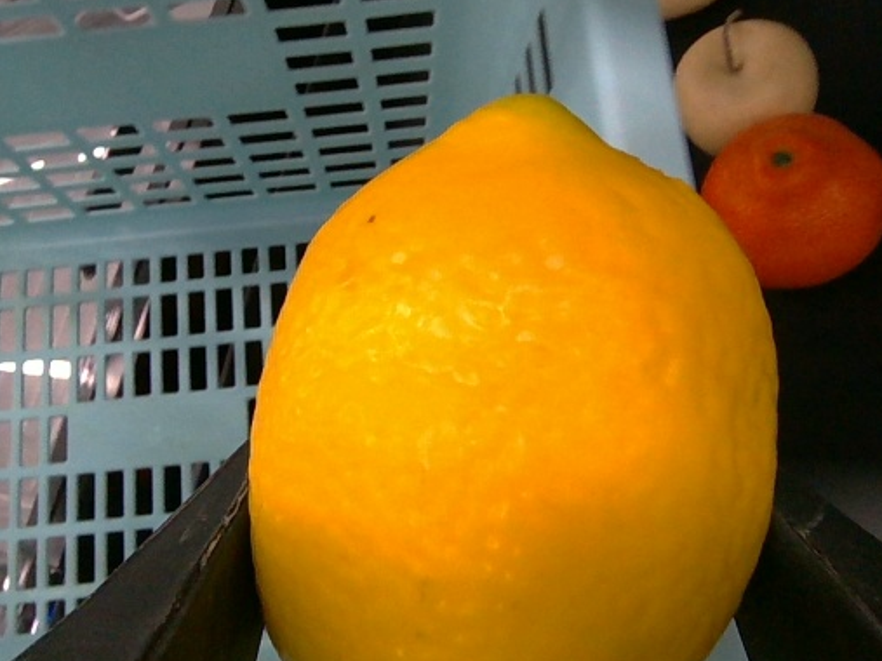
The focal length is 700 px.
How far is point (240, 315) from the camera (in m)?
0.325
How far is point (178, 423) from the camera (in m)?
0.318
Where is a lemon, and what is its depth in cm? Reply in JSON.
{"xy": [514, 439], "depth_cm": 6.4}
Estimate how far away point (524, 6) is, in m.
0.190
